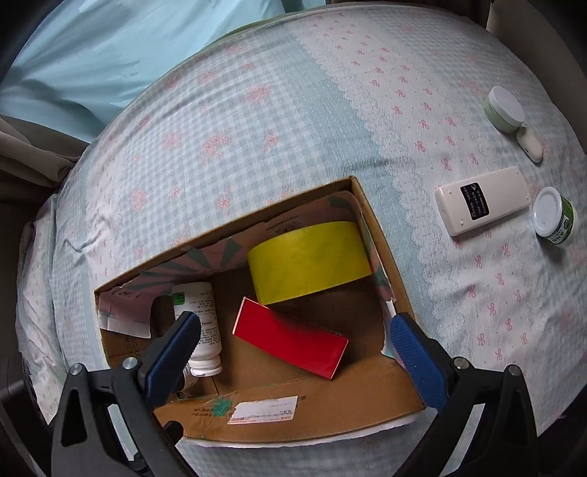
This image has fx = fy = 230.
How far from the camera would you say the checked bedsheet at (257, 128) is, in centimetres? 27.6 cm
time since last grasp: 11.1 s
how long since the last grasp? 11.1 s
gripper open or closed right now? open
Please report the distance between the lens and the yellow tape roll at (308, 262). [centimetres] 14.4 cm
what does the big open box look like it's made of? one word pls Cardboard
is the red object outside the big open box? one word No
